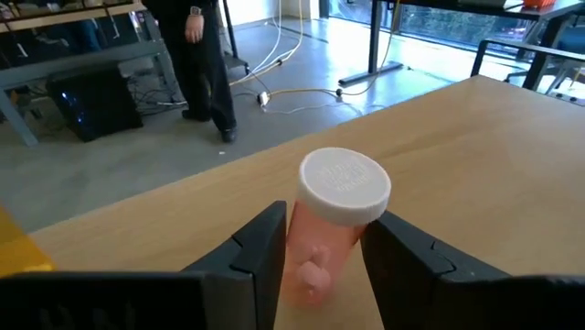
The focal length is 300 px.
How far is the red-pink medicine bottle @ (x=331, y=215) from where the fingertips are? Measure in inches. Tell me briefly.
From the fingertips, the distance to the red-pink medicine bottle @ (x=331, y=215) comes to 1.0 inches.
